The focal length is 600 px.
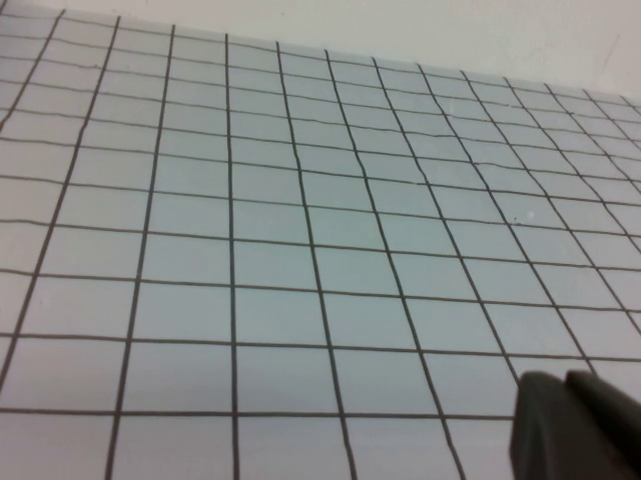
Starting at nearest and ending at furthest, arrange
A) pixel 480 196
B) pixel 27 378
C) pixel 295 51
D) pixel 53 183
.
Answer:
pixel 27 378
pixel 53 183
pixel 480 196
pixel 295 51

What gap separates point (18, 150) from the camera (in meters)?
0.341

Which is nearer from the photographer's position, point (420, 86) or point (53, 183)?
point (53, 183)

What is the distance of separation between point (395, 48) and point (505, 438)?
1.266 ft

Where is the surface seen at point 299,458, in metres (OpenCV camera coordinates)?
(-0.005, 0.082, 0.236)

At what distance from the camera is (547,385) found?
10.4 cm

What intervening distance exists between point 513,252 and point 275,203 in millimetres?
148

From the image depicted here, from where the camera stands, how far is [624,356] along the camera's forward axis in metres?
0.322

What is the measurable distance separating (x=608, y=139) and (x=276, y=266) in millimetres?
360

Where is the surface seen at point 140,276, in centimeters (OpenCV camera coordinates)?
(-8.2, 1.4, 29.0)

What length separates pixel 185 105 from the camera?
417 millimetres

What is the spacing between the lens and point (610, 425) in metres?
0.091

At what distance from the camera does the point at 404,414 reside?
0.862ft

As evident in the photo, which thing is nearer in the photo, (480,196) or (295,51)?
(480,196)

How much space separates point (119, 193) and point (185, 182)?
39mm

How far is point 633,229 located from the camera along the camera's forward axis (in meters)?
0.422

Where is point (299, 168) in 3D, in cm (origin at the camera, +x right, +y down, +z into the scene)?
(-0.8, -5.1, 39.0)

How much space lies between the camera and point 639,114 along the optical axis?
23.10 inches

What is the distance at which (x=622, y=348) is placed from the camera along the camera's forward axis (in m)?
0.326

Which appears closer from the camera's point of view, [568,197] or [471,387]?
[471,387]

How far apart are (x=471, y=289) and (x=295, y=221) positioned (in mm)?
105

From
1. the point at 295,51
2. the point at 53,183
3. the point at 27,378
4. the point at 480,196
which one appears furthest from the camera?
the point at 295,51

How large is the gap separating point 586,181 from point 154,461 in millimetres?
377
